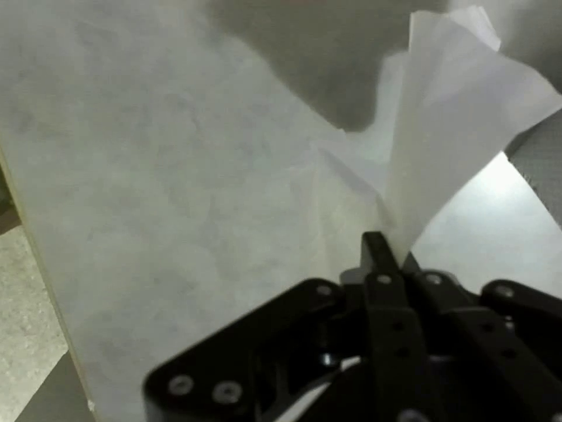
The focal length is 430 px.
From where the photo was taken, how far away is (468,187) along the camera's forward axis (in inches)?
14.96

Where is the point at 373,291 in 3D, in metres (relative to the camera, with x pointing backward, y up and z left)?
(-0.120, -0.023, -0.026)

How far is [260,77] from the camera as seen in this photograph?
0.37 meters

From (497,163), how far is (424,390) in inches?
13.49

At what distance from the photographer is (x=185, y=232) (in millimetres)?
464

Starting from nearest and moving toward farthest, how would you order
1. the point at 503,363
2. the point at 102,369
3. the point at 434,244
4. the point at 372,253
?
the point at 503,363, the point at 372,253, the point at 434,244, the point at 102,369

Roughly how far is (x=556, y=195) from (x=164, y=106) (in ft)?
1.08

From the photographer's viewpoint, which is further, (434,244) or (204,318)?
(204,318)

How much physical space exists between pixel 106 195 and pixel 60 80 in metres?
0.12

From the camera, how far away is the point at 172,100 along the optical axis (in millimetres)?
396

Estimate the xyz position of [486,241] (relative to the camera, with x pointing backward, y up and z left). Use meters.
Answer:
(-0.402, -0.029, -0.198)

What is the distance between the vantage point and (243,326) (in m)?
0.10

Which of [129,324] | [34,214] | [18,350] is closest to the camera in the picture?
[34,214]

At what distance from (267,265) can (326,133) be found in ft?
0.53

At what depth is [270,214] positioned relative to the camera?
0.43 m

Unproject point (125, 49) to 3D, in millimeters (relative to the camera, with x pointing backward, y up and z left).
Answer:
(-382, 139, 133)

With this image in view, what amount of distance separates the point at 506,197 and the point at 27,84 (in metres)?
0.45

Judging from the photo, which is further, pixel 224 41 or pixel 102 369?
pixel 102 369

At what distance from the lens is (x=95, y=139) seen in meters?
0.43

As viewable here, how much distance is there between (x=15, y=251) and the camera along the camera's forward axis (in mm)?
1665

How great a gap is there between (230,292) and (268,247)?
0.264 ft

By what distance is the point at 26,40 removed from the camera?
1.291 ft

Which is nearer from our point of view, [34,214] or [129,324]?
[34,214]
